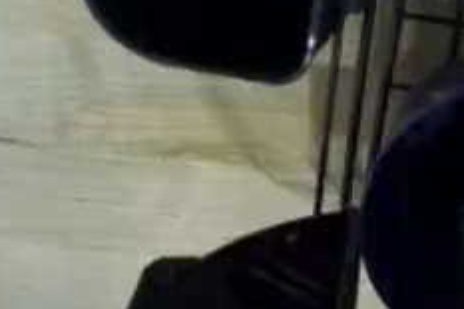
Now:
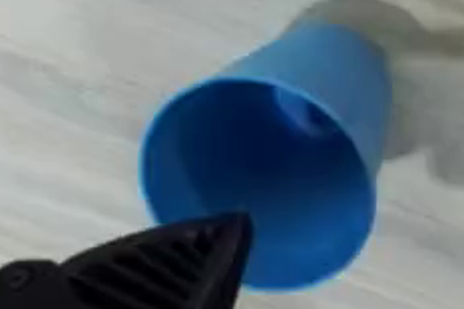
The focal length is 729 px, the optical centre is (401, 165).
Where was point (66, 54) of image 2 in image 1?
out of view
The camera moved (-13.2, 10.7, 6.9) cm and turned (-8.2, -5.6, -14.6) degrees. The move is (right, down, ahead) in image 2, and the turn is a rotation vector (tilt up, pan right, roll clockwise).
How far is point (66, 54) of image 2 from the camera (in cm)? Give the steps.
In image 1: out of view, so can't triangulate
Depth by eye ~ 33.1 cm
